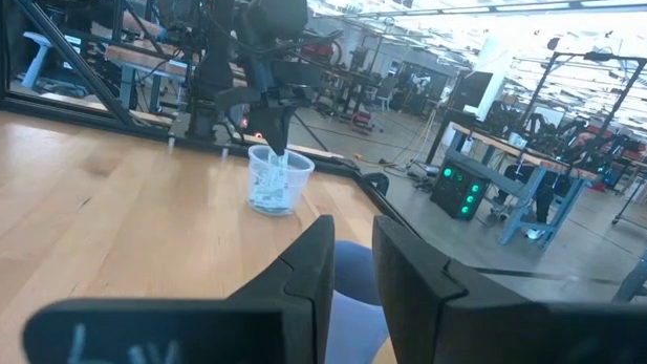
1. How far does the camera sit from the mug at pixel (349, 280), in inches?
Approximately 12.3 in
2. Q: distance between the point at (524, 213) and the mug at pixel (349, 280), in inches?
Approximately 141.7 in
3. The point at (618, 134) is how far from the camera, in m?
Approximately 3.257 m
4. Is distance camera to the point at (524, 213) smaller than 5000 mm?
Yes
